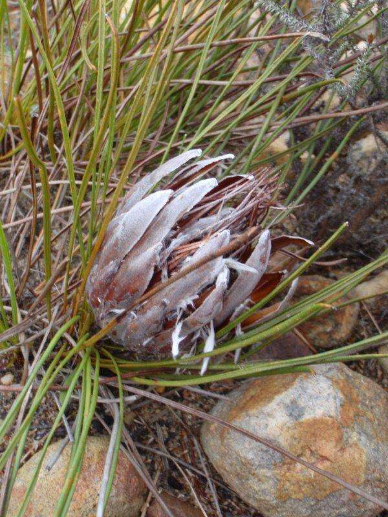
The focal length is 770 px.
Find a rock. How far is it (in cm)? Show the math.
Position in the image: (328, 322)
Edges: (306, 276), (340, 344)
Size in the image = sqrt((340 - 306)^2 + (344 - 276)^2) = 76 px
Actual size: about 3.2 cm
Depth = focal length * actual size / size in the image = 770 * 3.2 / 76 = 32.4 cm
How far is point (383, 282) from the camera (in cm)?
33.2
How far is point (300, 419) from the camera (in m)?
0.274
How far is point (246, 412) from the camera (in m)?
0.278
